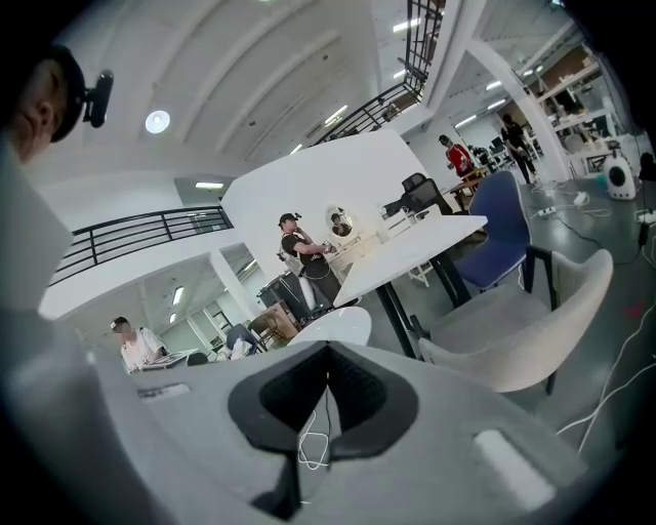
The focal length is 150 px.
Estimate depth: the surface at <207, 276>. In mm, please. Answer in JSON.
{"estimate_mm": 3976}
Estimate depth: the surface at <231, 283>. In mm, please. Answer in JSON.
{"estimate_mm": 2789}
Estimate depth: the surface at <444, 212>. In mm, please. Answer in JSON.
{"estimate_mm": 1598}
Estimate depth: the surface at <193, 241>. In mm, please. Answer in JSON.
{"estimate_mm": 2452}
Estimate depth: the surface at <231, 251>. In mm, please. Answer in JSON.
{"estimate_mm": 3530}
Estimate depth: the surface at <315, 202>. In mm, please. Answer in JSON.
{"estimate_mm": 2652}
